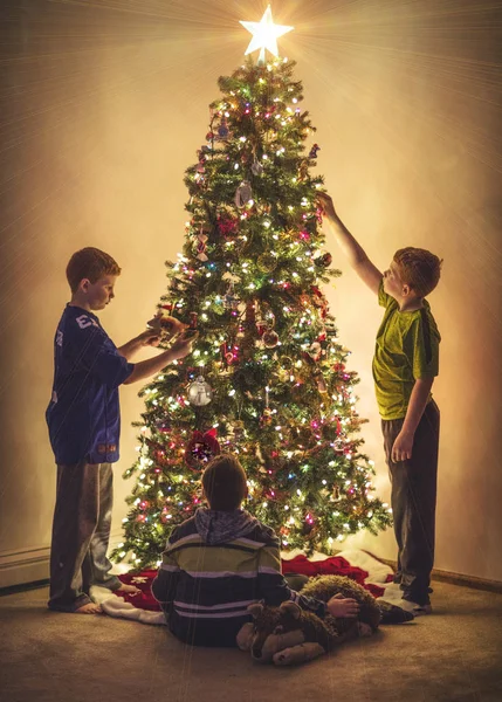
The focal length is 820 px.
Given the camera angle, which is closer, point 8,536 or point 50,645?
point 50,645

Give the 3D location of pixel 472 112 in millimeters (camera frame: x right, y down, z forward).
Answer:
(1304, -1404, 4816)

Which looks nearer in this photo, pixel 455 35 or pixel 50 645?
pixel 50 645

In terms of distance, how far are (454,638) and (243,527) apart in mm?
1017

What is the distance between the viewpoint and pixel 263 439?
4.12m

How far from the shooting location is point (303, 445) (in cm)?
426

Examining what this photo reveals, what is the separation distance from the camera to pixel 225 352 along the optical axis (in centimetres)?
415

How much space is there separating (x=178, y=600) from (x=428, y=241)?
108 inches

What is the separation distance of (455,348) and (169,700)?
2.84m

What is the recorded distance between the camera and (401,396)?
162 inches

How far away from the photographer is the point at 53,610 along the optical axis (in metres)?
3.91

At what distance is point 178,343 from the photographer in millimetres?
4055

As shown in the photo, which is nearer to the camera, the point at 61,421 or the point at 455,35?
the point at 61,421

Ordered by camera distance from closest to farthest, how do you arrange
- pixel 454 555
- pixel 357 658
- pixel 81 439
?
pixel 357 658, pixel 81 439, pixel 454 555

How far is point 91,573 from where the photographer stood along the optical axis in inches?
163

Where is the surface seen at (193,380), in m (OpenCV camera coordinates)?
(-0.29, 0.15, 4.16)

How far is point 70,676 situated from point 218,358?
1.73m

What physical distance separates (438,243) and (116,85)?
88.6 inches

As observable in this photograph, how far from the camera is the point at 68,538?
3.87 metres

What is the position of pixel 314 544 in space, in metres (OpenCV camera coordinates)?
(0.34, 1.03, 4.36)

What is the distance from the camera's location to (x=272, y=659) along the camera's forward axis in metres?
3.11

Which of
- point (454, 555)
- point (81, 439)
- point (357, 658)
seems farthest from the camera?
point (454, 555)

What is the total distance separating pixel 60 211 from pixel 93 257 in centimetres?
100
